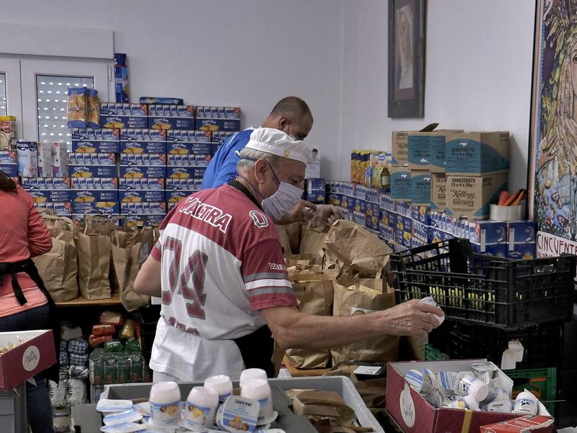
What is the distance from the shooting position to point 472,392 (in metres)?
1.73

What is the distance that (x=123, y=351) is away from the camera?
4.34m

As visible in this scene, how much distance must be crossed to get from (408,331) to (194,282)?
673 millimetres

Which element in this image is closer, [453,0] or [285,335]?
[285,335]

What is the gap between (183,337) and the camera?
6.68ft

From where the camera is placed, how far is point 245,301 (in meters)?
1.95

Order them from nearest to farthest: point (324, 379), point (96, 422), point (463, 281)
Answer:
point (96, 422) → point (324, 379) → point (463, 281)

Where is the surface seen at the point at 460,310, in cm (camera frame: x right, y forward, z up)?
(60, 216, -33)

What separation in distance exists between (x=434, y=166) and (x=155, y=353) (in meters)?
1.70

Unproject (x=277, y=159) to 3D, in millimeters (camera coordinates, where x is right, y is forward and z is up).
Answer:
(-37, 1988, 185)

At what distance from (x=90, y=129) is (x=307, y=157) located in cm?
398

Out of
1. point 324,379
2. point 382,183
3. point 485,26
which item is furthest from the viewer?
point 382,183

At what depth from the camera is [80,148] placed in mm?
5535

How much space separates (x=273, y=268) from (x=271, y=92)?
4560mm

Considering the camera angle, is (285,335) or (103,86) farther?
(103,86)

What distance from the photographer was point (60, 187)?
5.52 m

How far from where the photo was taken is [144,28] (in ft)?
19.1

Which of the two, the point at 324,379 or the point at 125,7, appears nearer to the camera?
the point at 324,379

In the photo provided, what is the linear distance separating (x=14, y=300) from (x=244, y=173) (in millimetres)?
1848

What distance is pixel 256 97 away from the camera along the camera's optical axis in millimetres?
6118

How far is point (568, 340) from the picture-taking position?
2.27 metres

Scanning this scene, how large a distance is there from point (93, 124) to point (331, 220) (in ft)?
8.90

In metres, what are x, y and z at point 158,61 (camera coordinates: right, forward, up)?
(-1.26, 5.88, 1.51)
